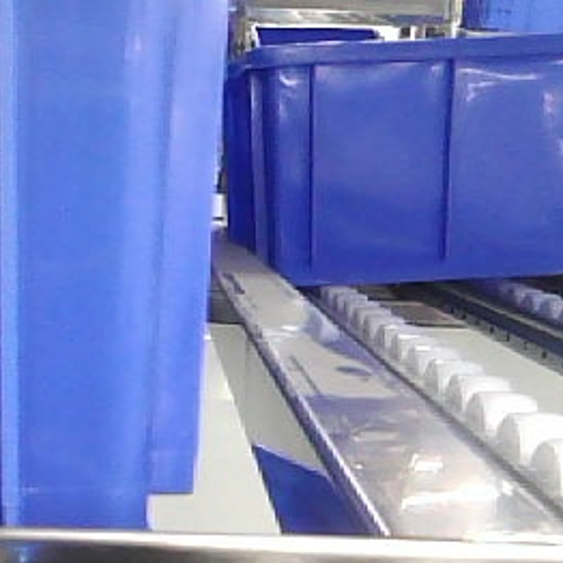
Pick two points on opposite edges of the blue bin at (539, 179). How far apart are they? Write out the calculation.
Physical span ≈ 16.5 cm
Opposite edges: (534, 38), (543, 274)
Span in the image = √((543 − 534)² + (274 − 38)²) = 236 px
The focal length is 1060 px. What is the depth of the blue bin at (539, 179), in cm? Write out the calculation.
Distance from the camera = focal length × physical span ÷ span in the image = 1060 × 16.5 ÷ 236 = 74.1 cm
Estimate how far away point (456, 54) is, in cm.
73.8
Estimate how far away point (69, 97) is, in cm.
19.7
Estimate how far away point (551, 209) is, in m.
0.772
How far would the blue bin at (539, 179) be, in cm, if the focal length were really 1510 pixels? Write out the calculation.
Distance from the camera = focal length × physical span ÷ span in the image = 1510 × 16.5 ÷ 236 = 105.6 cm
